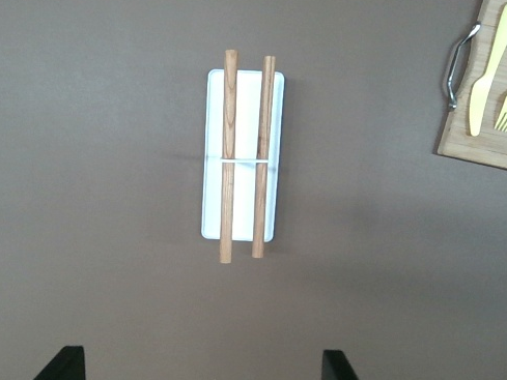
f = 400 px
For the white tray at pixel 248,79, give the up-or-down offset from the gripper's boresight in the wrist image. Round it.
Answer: up by 9 inches
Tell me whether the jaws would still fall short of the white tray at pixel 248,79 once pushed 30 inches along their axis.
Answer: no
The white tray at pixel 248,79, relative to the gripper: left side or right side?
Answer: right
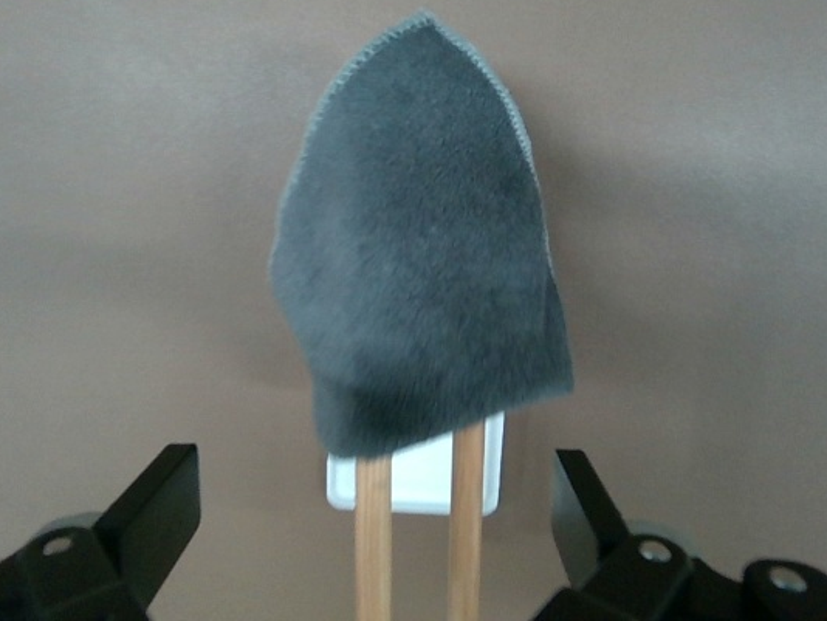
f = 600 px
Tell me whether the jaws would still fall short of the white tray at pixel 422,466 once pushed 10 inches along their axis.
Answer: no
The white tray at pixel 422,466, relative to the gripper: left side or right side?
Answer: right
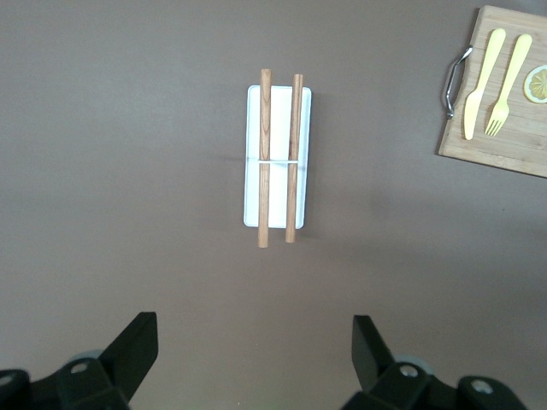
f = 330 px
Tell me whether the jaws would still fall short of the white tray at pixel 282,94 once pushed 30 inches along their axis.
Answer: no
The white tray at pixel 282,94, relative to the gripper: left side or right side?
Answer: right
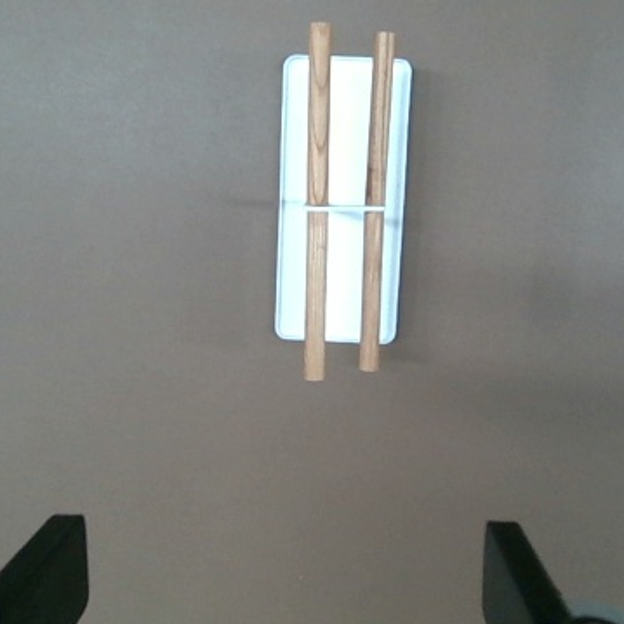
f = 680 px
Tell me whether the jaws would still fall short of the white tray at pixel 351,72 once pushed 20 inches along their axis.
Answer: no
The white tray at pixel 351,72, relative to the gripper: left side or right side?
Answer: right
